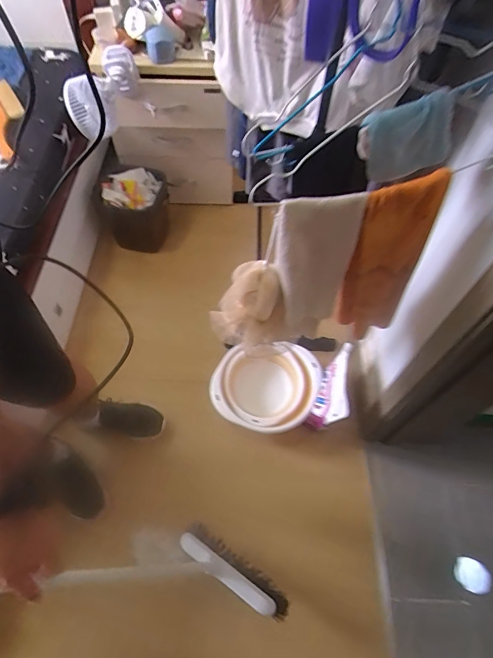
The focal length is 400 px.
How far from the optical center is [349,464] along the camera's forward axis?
1143 mm

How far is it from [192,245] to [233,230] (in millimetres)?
191

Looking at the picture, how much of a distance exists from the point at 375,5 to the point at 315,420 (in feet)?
3.119

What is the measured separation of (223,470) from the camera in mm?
1195

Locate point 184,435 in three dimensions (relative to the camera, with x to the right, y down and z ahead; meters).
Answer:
(-0.193, 0.330, 1.240)

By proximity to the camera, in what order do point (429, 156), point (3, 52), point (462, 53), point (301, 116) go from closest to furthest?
point (462, 53), point (429, 156), point (301, 116), point (3, 52)

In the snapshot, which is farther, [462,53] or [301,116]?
[301,116]

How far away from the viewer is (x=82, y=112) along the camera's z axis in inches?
43.73

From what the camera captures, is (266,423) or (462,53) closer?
(462,53)

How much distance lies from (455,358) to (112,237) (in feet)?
4.221

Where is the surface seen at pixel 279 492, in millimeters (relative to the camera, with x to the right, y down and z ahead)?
(95, 470, 1146)

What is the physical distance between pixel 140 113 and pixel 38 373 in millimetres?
1032

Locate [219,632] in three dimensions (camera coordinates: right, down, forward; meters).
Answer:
(-0.066, 0.744, 0.976)

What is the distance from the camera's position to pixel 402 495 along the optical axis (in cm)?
113.3

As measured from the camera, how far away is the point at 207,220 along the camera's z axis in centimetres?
169.0

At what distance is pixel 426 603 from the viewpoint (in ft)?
3.226

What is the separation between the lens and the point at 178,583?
1.024 meters

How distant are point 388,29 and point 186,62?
1022mm

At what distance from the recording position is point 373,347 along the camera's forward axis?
45.47 inches

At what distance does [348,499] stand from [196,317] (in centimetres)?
76.5

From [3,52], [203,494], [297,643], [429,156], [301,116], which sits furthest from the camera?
[3,52]

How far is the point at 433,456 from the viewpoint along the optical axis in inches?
45.93

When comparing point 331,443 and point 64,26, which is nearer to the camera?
point 331,443
